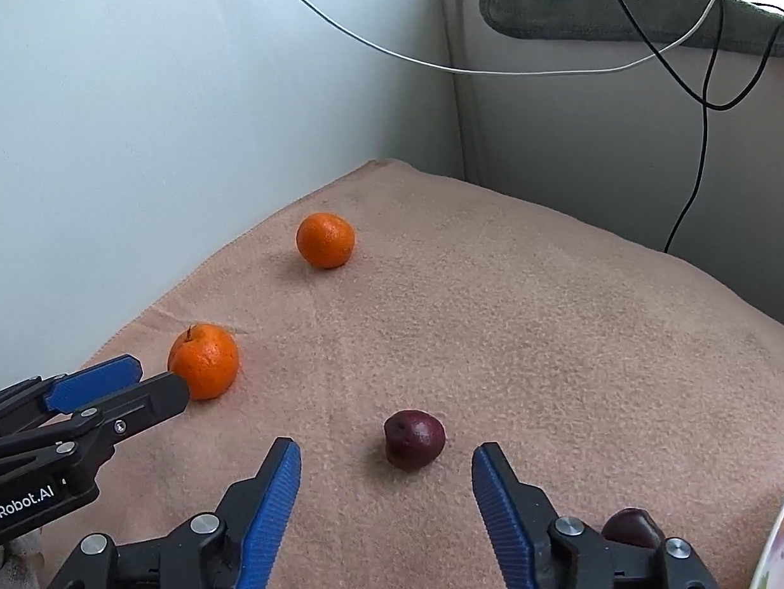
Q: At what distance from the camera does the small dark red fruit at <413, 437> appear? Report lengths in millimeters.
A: ~145 mm.
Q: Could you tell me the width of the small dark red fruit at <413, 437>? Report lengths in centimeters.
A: ~2.3 cm.
